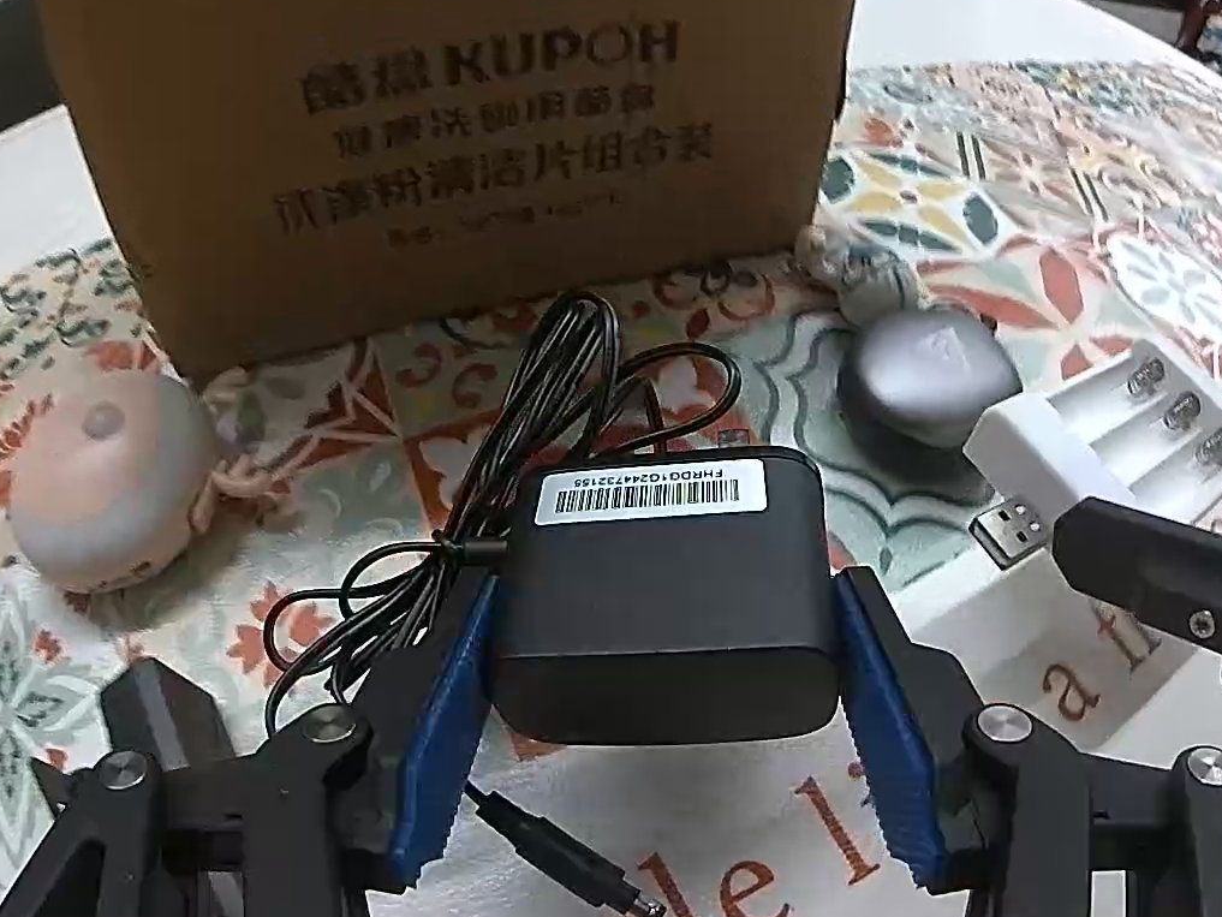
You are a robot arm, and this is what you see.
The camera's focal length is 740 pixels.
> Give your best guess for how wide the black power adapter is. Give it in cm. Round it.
Around 5 centimeters.
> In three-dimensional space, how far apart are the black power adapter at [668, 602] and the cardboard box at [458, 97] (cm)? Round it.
Around 14 centimeters.
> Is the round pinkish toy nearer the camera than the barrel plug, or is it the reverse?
The barrel plug.
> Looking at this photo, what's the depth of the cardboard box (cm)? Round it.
Around 17 centimeters.
